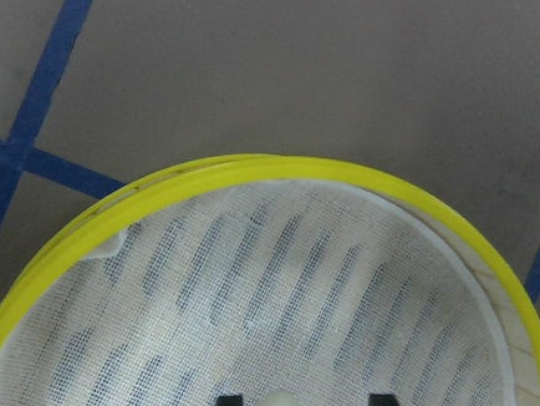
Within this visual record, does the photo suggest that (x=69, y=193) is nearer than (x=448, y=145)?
Yes

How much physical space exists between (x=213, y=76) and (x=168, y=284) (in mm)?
89

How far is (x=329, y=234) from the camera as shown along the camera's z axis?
0.231 m

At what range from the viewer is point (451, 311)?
0.244 meters

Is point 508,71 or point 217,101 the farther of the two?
point 508,71

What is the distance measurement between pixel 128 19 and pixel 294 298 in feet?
0.431

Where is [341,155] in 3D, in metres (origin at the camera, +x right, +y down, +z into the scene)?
(0.032, -0.021, 0.259)

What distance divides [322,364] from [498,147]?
0.133 metres

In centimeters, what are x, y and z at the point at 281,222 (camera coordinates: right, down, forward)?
(0.5, 0.8, 22.7)

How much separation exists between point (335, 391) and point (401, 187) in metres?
0.093

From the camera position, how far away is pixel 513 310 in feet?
0.734

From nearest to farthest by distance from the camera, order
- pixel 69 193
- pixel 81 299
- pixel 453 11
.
pixel 81 299, pixel 69 193, pixel 453 11

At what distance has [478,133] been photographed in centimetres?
27.4

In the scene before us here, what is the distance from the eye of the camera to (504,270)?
0.218 m

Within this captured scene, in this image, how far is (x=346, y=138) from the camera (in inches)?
10.19

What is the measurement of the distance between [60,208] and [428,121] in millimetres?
167

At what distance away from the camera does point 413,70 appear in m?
0.265

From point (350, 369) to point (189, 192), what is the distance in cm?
10.9

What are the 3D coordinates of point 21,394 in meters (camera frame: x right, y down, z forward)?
(-0.089, 0.069, 0.204)

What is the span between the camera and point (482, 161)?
275mm

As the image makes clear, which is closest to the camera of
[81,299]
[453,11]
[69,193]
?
[81,299]

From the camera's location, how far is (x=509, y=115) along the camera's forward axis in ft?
0.909

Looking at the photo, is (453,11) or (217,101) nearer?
(217,101)
